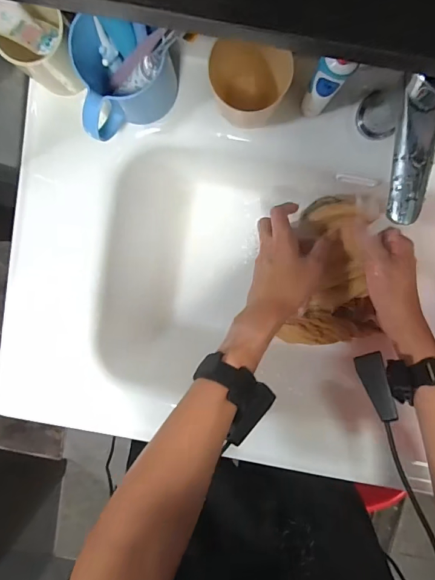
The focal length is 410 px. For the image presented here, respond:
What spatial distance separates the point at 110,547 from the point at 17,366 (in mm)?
326

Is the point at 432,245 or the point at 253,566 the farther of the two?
the point at 432,245

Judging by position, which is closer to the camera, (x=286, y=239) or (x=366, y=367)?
(x=366, y=367)

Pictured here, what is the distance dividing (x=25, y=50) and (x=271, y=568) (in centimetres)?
60.5

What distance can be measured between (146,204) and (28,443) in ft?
3.903

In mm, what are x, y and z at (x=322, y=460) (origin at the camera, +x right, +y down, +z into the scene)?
(132, 214, 502)

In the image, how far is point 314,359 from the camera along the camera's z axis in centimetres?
60.5

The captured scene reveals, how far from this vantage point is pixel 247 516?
466mm

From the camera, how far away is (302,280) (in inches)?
17.03

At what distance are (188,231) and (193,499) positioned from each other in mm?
379

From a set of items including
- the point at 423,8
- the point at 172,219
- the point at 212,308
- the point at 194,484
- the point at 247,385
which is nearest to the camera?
the point at 423,8

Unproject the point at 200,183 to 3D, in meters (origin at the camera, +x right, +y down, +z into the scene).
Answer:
(-0.024, -0.148, 0.576)

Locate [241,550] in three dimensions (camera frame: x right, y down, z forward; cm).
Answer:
(2.6, 29.0, 44.0)

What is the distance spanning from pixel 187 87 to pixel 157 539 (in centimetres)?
46.6

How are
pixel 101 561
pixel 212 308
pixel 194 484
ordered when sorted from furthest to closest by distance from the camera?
pixel 212 308 → pixel 194 484 → pixel 101 561

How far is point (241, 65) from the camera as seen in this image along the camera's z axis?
45.3cm

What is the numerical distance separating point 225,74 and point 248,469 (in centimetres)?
46.1

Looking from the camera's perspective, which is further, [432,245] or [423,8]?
[432,245]

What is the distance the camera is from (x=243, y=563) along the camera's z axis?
43.0cm

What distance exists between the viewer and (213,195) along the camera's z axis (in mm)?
591

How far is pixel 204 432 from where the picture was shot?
0.336 meters

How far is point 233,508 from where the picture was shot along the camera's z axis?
0.474 m

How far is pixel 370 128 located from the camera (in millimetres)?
463
